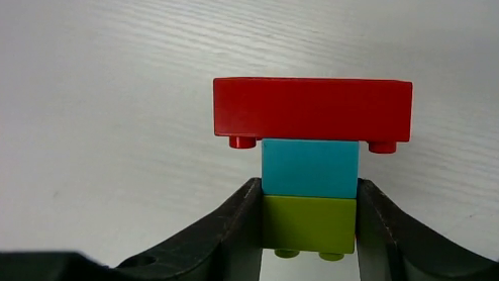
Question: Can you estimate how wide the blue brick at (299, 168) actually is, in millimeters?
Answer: 18 millimeters

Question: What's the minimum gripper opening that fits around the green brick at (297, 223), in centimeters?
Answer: 1.9 centimeters

